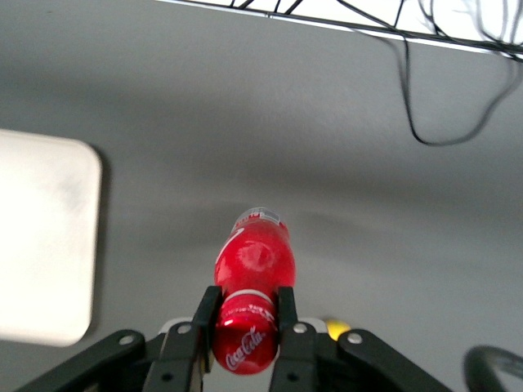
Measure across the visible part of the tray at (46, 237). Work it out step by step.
Actual size ≈ 28.0 cm
Edges: (51, 137), (51, 345)
Size in pixels = 345 - 137 = 208 px
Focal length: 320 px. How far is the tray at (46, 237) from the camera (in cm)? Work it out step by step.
Distance from the camera = focal length * actual size / size in pixels = 320 * 28.0 / 208 = 43.1 cm
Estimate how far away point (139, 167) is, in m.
0.396
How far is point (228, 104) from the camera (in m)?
0.387
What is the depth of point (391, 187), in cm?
40.4
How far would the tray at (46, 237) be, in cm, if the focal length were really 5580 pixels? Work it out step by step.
Distance from the camera = focal length * actual size / size in pixels = 5580 * 28.0 / 208 = 751.2 cm
